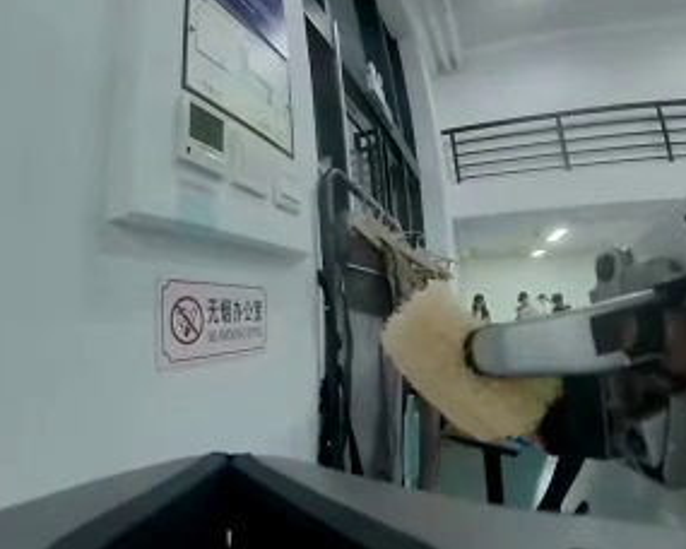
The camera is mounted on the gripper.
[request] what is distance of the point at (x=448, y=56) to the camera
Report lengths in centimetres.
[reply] Roughly 452.6cm from the viewpoint.
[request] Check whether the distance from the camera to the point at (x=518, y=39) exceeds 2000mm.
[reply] yes
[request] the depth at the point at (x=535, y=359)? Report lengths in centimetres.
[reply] 17.8cm.
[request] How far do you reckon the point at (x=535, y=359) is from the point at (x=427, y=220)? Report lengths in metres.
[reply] roughly 3.811m
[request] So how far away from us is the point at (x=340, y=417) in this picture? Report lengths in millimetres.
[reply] 751mm or so.
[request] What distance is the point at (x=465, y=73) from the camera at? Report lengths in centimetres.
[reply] The depth is 462.8cm.
